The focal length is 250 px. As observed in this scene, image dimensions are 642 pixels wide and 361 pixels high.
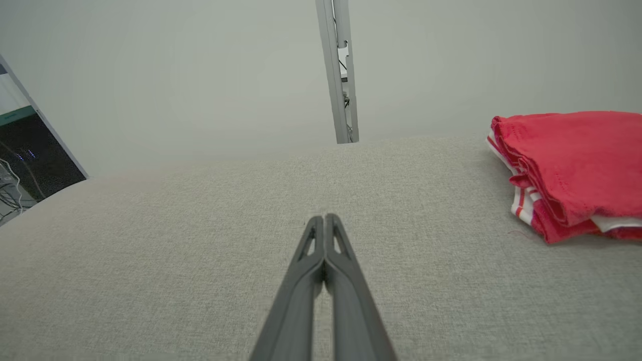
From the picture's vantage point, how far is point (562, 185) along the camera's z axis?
18.6 cm

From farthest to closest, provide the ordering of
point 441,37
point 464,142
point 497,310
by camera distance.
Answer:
point 441,37 > point 464,142 > point 497,310

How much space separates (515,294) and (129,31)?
933mm

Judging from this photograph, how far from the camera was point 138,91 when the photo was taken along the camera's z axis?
72.2cm

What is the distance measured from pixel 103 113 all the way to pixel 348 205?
0.937 metres

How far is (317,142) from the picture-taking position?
0.748 metres

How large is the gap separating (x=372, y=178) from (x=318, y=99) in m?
0.454

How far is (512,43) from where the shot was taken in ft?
1.779

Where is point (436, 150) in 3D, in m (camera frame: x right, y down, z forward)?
(0.164, -0.071, 0.351)

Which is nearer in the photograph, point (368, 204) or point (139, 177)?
point (368, 204)

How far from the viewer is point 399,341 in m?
0.155

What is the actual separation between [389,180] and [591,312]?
197 millimetres

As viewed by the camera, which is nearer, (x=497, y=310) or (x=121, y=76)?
(x=497, y=310)

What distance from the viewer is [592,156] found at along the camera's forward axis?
198 millimetres

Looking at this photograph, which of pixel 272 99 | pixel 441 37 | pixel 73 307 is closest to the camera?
pixel 73 307

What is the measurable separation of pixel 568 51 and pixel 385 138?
0.451 meters

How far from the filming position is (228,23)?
0.597 meters

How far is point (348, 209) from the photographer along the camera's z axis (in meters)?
0.261

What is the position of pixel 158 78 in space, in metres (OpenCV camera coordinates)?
(-0.461, -0.348, 0.692)

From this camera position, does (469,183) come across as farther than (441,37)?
No

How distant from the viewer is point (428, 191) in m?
0.266

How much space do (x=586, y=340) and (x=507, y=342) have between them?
0.154 ft

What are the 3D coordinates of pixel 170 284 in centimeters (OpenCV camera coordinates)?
(-13.6, 7.6, 22.1)
